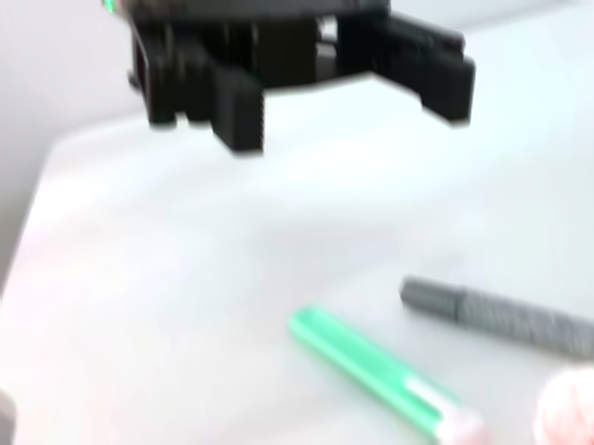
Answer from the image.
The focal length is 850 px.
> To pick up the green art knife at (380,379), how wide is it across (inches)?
0.6 in
